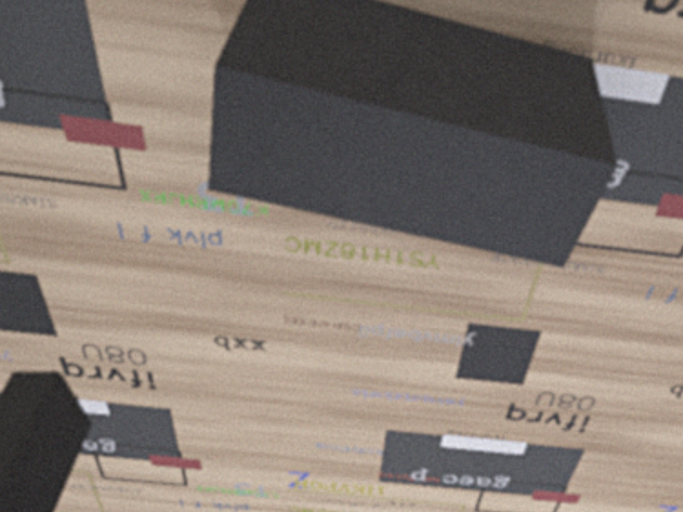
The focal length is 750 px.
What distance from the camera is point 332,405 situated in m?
0.284

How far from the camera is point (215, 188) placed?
0.162 m

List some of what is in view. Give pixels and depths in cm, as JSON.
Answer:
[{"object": "block", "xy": [407, 122], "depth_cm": 14.5}]

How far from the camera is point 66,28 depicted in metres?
0.192

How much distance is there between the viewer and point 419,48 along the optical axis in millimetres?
163

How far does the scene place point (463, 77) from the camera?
0.157m

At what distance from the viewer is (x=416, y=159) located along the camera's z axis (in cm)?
15.0

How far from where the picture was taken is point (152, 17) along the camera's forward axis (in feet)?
0.613

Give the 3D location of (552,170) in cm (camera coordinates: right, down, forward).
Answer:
(4.3, -1.7, 14.7)

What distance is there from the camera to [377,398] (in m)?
0.277
